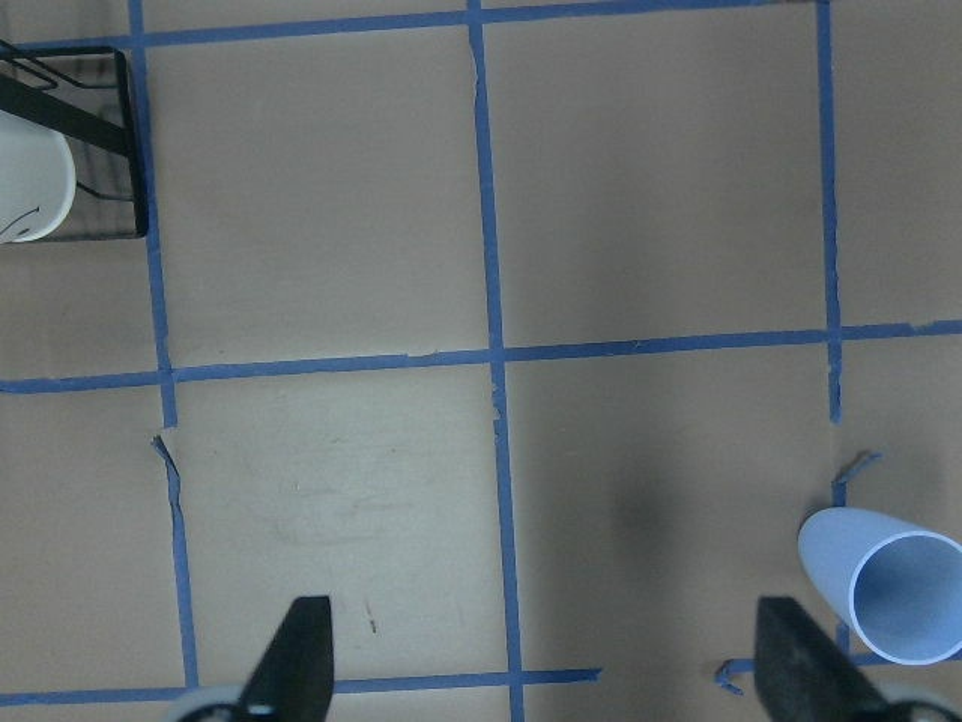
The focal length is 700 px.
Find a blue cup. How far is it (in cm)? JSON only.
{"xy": [887, 572], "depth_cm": 48.4}
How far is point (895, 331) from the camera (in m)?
0.50
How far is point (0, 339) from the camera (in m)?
0.51
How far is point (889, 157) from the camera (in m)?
0.49
